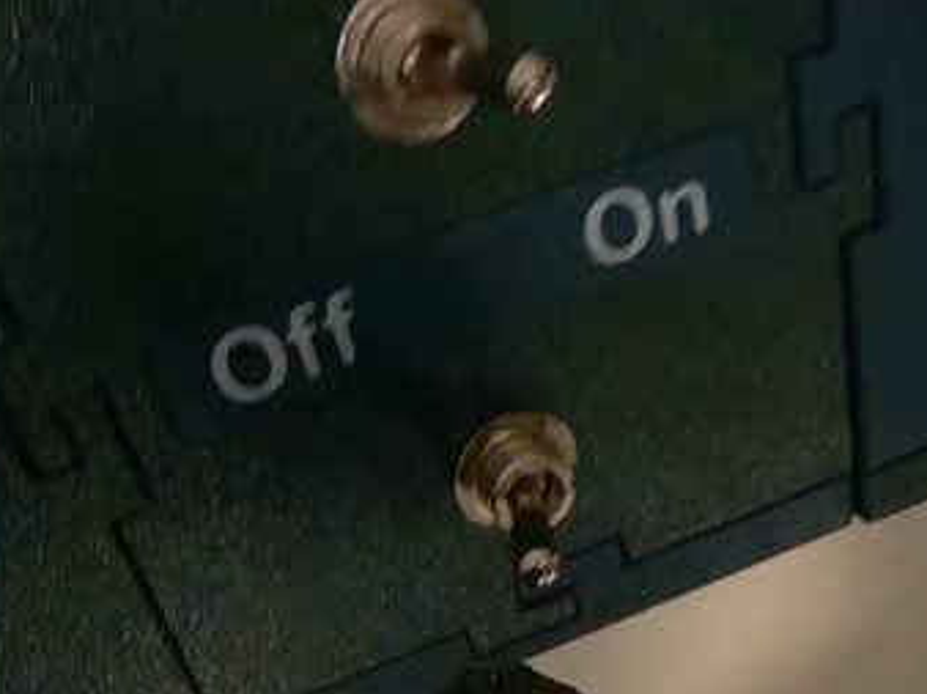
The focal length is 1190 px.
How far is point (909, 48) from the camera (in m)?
0.14
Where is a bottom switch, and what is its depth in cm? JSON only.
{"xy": [519, 478], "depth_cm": 15.0}
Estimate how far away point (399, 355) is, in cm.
14.3
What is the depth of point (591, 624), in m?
0.17
